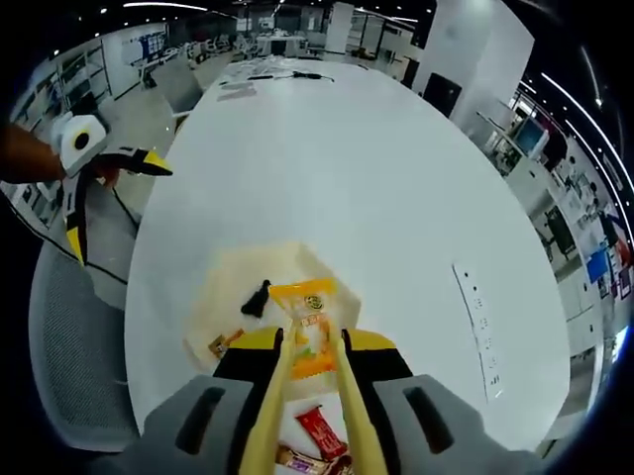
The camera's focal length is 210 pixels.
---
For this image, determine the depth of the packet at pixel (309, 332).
0.122 m

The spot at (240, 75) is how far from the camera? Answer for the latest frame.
0.749 m

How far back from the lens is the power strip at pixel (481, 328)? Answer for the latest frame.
0.266 m

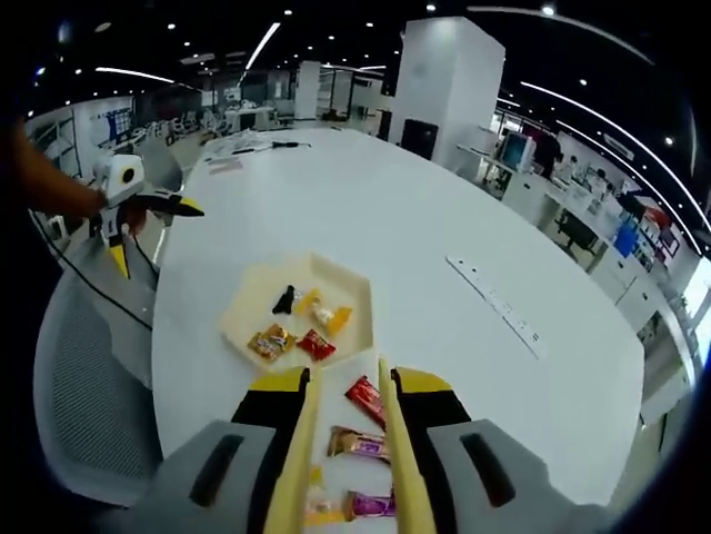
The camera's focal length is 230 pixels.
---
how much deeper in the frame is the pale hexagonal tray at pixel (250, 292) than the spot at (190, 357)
0.081 m

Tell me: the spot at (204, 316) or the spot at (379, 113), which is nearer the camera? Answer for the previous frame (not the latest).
the spot at (204, 316)

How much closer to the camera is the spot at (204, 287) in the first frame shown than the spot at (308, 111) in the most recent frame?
4.845 m

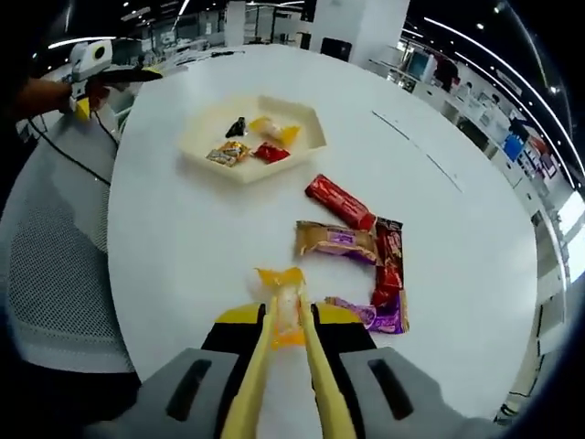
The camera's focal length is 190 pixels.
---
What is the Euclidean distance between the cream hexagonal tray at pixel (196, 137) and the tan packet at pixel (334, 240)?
0.239 m

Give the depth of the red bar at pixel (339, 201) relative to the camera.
0.207 m

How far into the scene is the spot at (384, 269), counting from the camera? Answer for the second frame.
0.437 m

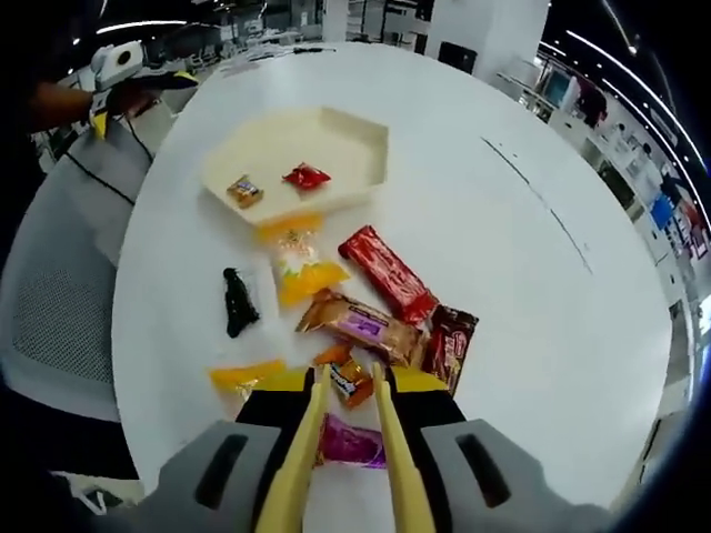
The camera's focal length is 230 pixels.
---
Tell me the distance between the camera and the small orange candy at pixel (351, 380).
0.137 m

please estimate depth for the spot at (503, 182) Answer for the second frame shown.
2.683 m

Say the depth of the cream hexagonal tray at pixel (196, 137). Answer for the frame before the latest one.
0.244 m

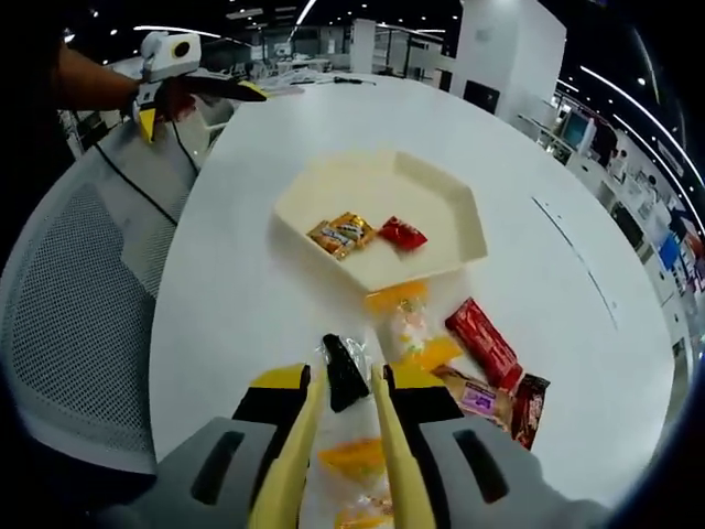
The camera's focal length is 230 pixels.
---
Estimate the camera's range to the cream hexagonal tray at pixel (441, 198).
0.266 m

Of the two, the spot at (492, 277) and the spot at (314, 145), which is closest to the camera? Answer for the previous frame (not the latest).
the spot at (492, 277)

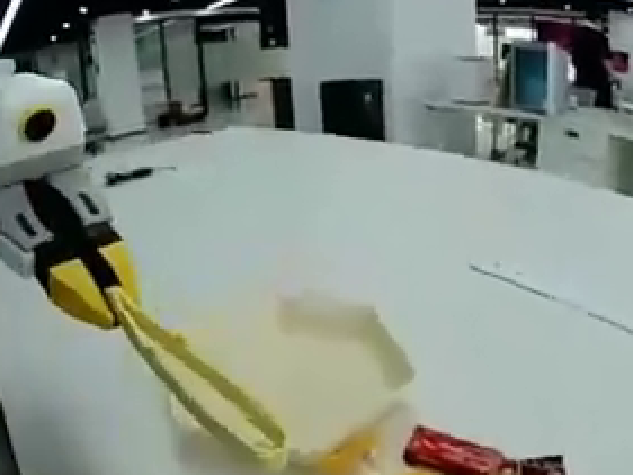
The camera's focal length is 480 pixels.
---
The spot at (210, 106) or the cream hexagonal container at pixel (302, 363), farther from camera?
the spot at (210, 106)

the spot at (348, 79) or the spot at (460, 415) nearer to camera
the spot at (460, 415)

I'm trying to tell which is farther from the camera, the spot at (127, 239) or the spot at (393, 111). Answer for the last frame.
the spot at (393, 111)

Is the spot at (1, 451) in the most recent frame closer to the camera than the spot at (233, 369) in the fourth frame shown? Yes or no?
no

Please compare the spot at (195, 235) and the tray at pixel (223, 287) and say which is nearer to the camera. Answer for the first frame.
the tray at pixel (223, 287)

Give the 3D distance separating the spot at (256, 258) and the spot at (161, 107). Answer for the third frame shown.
0.476 m

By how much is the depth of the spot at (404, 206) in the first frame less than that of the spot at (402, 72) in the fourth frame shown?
0.154 m

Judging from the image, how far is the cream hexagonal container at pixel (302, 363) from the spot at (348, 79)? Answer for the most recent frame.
2.855 m

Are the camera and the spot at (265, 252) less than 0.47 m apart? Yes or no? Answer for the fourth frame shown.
yes

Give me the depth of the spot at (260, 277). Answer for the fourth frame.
0.177 m

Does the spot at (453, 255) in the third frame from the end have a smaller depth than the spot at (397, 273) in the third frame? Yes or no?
no

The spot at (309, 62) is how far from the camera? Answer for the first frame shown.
1.067 m

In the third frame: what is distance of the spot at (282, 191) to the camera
0.223 m

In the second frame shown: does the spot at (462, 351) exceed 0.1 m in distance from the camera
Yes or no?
yes

